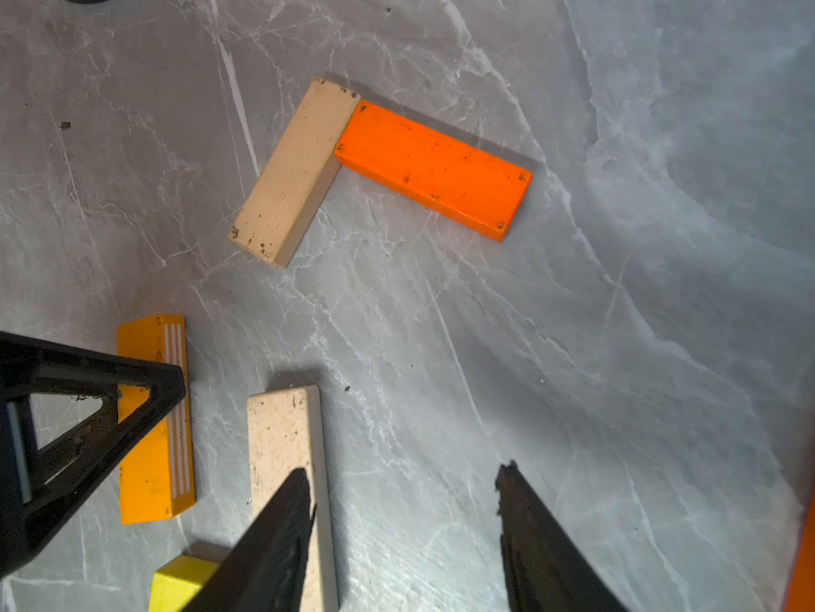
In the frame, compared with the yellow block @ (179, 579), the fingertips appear higher.
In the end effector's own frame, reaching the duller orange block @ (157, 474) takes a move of 114 millimetres left, 59 millimetres down and 47 millimetres forward.
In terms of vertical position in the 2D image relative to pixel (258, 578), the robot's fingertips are further up.
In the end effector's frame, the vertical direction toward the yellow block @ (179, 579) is down.
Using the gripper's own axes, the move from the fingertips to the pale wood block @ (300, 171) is 52 millimetres left, 55 millimetres up and 116 millimetres forward.
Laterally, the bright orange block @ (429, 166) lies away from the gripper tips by 9 millimetres right.
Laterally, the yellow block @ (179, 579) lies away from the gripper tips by 98 millimetres left.
